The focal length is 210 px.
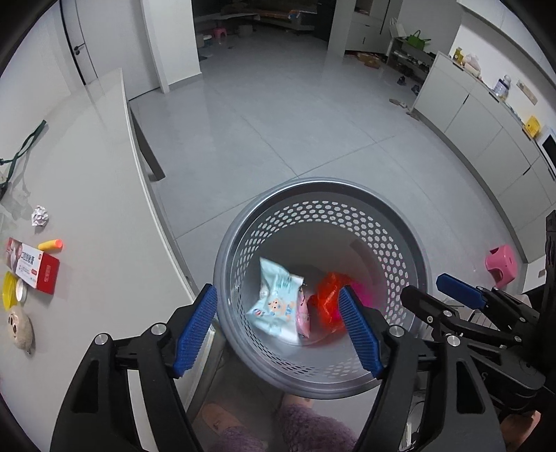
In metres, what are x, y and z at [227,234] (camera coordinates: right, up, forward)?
(-0.055, -0.001, 0.227)

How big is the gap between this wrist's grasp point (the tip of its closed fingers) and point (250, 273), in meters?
0.193

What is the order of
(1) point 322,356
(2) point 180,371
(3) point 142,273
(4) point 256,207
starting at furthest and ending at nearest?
(1) point 322,356 → (4) point 256,207 → (3) point 142,273 → (2) point 180,371

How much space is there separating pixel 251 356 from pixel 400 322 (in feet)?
0.646

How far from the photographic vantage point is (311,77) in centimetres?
179.1

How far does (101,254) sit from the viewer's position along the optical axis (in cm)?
18.6

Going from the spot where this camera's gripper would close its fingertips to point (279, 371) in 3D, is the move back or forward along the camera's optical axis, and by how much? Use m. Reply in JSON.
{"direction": "forward", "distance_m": 0.048}

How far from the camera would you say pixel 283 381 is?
0.165 meters

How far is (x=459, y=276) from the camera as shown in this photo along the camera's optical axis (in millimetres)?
957

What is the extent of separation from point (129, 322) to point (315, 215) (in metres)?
0.282

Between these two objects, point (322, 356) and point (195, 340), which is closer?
point (195, 340)

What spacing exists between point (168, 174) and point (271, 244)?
1.109 metres

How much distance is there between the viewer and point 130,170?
9.35 inches

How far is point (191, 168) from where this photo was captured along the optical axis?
3.836 ft

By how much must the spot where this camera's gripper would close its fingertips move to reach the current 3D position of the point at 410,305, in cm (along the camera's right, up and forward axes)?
(10.0, -2.0, 0.2)

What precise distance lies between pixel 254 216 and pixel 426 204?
1366mm

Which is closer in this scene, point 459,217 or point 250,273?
point 250,273

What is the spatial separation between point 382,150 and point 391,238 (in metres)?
1.357

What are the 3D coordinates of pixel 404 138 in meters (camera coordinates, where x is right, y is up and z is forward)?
(1.062, 0.794, 1.440)

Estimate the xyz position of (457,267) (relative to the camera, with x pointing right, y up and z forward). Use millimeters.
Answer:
(1127, -218, 978)

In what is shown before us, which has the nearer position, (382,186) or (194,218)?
(194,218)

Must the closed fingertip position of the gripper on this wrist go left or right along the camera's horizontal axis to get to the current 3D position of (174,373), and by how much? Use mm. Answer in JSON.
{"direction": "left", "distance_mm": 37}

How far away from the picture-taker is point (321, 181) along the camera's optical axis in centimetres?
26.4

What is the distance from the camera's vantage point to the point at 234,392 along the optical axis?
70.7 centimetres

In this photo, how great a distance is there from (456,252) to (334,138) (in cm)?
114.2

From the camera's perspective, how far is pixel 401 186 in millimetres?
1198

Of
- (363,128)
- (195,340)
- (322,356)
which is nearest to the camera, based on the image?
(195,340)
